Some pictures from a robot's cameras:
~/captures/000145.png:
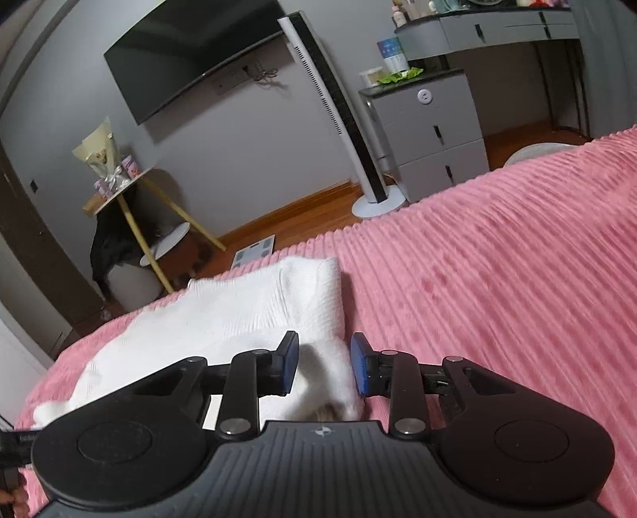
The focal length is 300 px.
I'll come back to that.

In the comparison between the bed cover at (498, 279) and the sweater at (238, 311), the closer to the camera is the bed cover.
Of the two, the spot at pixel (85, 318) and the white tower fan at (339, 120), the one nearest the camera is the white tower fan at (339, 120).
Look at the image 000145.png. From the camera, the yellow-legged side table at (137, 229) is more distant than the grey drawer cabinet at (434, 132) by 301 millimeters.
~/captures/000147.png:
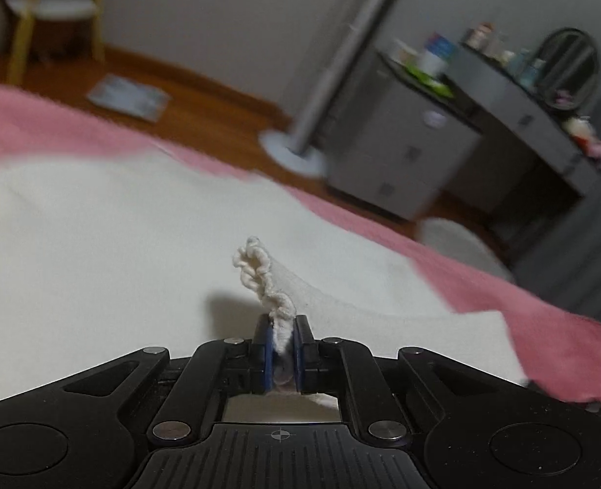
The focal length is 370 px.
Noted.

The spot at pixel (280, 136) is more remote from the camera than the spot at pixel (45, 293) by 1310 millimeters.
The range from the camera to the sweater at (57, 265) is 201 millimeters.
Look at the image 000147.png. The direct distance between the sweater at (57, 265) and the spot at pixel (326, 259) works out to 212 millimeters.
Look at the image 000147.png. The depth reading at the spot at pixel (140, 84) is 1307 millimeters.
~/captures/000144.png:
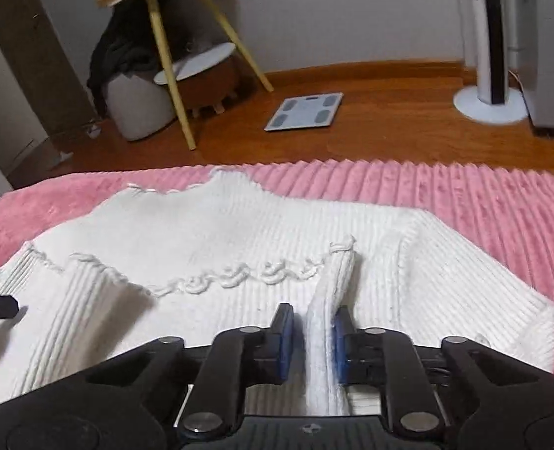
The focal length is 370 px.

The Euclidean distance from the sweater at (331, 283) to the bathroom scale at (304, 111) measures 1307 millimeters.
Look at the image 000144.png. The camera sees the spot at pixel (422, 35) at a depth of 1235 millimeters.
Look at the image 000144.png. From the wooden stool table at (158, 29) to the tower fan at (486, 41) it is 1143 millimeters.
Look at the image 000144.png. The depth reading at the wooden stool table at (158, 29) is 1205 millimeters.
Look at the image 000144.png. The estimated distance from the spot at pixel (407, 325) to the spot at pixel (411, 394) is 72 millimeters.
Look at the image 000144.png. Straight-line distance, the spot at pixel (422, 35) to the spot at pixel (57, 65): 2239 millimeters.
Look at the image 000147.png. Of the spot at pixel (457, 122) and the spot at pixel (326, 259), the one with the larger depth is the spot at pixel (457, 122).
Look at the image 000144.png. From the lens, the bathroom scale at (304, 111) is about 1363 millimeters away.
